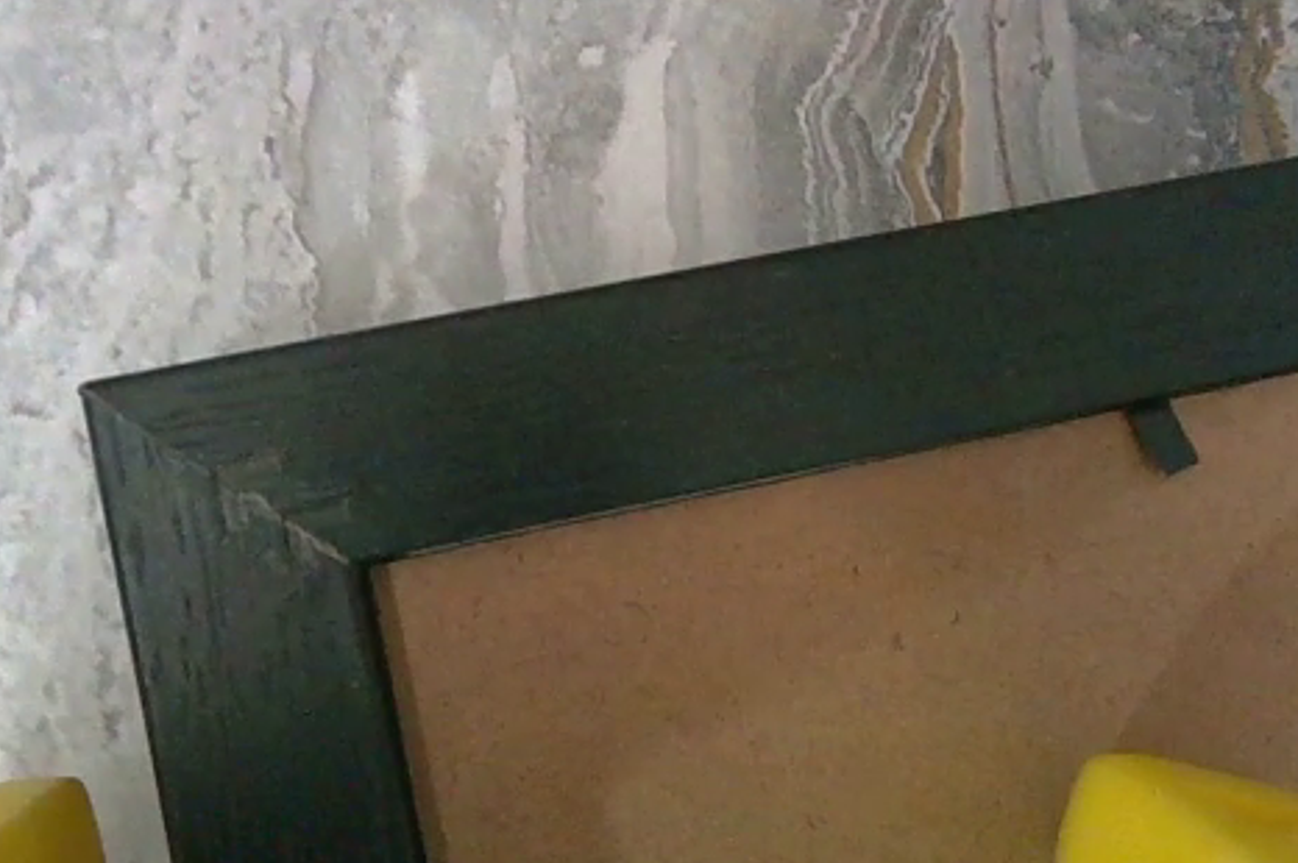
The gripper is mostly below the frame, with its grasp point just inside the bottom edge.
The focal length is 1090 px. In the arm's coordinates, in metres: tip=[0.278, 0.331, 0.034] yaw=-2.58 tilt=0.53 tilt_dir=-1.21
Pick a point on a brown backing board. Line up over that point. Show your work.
Brown backing board: pixel (747, 744)
Going straight down, the gripper lands at: (579, 803)
Error right in the image ≈ 0.016 m
Error up in the image ≈ 0.004 m
Image right, in the arm's axes = (cos(yaw), sin(yaw)) = (cos(-2.58), sin(-2.58)) = (-0.846, -0.533)
Image up, in the arm's axes = (-sin(yaw), cos(yaw)) = (0.533, -0.846)
Move = error right × image right + error up × image up = 0.016 × (-0.846, -0.533) + 0.004 × (0.533, -0.846) = (-0.011, -0.012) m
Target = tip + move = (0.278, 0.331) + (-0.011, -0.012) = (0.267, 0.319) m
Distance to move = √((-0.011)² + (-0.012)²) = 0.016 m
Already lined up (within 0.02 m)? 0.016 < 0.02, so yes
